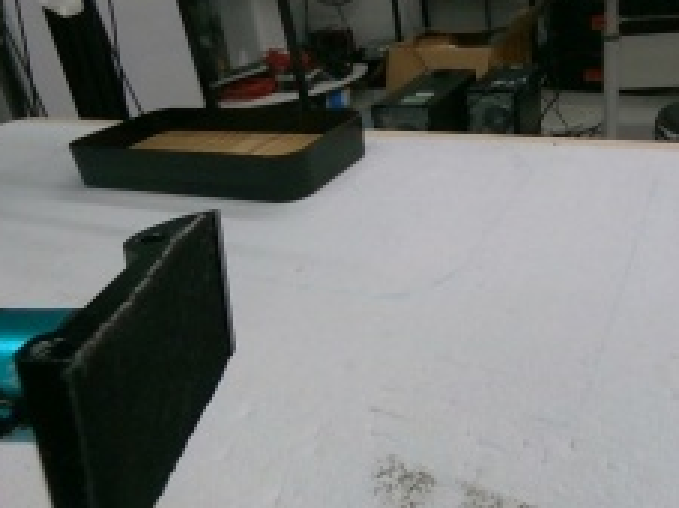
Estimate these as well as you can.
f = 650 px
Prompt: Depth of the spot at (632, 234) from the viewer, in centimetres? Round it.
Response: 29

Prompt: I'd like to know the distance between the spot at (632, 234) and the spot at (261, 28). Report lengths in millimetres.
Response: 3255

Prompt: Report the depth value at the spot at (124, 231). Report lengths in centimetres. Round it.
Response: 40

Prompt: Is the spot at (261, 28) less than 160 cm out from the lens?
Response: no

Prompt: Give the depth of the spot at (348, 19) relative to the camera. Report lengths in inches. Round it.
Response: 139

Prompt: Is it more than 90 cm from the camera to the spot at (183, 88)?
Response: yes

